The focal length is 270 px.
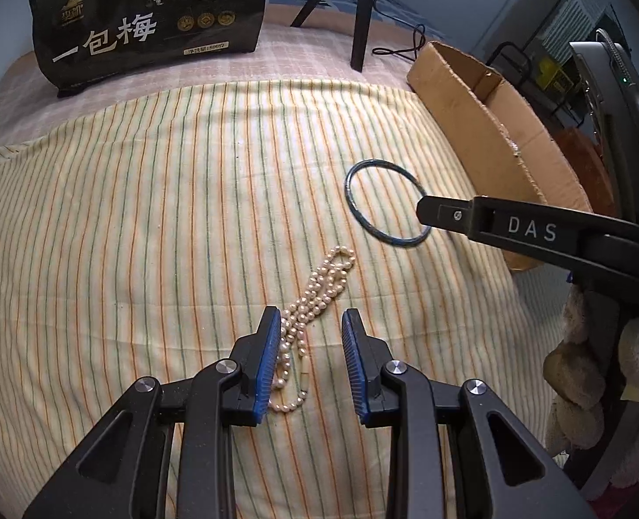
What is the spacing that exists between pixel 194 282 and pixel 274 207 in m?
0.064

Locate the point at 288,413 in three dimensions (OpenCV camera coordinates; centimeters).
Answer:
(-1.5, 7.8, 12.0)

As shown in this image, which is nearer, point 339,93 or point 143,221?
point 143,221

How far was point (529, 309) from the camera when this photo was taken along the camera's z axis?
190mm

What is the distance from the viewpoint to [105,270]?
0.377ft

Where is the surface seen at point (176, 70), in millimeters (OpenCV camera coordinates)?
(-134, -177, 181)

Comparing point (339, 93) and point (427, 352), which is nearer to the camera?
point (427, 352)

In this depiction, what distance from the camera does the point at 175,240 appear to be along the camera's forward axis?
0.134 m

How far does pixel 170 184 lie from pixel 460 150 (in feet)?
0.808

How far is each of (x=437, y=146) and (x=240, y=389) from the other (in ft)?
0.814

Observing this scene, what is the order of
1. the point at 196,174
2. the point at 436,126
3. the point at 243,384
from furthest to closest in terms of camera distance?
the point at 436,126, the point at 196,174, the point at 243,384

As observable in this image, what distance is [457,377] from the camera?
0.151 meters

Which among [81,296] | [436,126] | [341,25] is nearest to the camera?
[81,296]

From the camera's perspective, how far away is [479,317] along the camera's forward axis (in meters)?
0.170

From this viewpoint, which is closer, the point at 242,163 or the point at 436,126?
the point at 242,163

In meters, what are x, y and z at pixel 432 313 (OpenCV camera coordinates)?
(0.072, 0.035, 0.161)

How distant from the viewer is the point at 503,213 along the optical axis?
0.270 feet

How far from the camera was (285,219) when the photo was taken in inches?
6.16

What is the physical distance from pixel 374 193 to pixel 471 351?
132 mm

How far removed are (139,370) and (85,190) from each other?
120 millimetres

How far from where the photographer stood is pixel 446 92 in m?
0.205

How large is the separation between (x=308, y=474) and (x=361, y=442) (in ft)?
0.112

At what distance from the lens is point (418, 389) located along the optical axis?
67mm
